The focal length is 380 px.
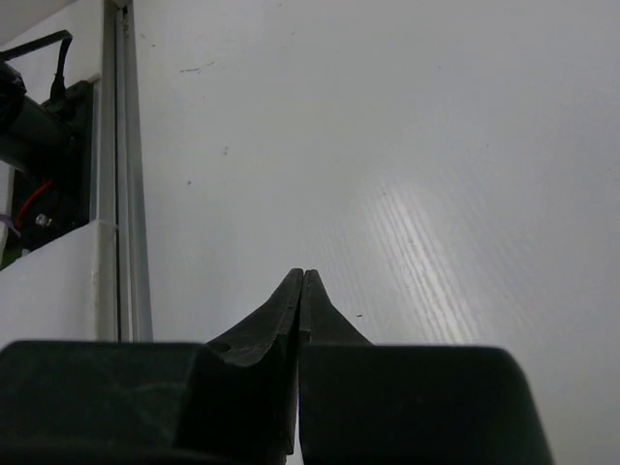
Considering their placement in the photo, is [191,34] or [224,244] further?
[191,34]

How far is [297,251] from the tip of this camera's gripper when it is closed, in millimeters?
106

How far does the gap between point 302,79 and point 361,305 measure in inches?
7.92

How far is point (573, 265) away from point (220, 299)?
0.21 meters

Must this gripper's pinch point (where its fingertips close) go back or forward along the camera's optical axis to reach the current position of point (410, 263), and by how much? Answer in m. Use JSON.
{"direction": "forward", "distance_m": 0.077}

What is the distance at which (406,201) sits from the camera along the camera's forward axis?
0.24 meters

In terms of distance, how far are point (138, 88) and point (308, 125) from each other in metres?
0.23

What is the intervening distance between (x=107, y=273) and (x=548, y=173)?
0.33 m

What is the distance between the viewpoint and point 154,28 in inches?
17.37

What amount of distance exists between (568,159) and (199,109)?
0.975 ft

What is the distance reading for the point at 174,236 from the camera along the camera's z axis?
29.7 centimetres

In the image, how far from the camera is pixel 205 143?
329 mm

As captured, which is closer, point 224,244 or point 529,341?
point 529,341

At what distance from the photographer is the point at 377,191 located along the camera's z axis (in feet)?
0.83

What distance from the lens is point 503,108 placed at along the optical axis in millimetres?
248

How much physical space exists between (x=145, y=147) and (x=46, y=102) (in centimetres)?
18.5

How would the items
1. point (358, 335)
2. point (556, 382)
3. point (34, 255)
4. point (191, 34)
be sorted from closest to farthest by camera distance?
point (358, 335), point (556, 382), point (34, 255), point (191, 34)

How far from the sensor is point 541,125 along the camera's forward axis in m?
0.23

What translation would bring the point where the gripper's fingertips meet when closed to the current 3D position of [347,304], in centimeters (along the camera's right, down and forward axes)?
(2.3, 2.6, 8.0)

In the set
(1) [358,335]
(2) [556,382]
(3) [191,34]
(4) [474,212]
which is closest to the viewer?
(1) [358,335]

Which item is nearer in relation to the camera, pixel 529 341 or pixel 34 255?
pixel 529 341

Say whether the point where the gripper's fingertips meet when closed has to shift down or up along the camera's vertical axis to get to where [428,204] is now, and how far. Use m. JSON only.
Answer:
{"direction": "up", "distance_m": 0.035}

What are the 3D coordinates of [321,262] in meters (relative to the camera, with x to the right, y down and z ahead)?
(0.002, 0.021, 0.246)

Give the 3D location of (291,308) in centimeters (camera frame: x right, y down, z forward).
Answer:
(-0.7, 2.1, 10.1)

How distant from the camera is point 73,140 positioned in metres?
0.37

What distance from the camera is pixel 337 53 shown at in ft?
1.06

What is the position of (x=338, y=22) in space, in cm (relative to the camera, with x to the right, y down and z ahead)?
(1.8, -18.6, 33.8)
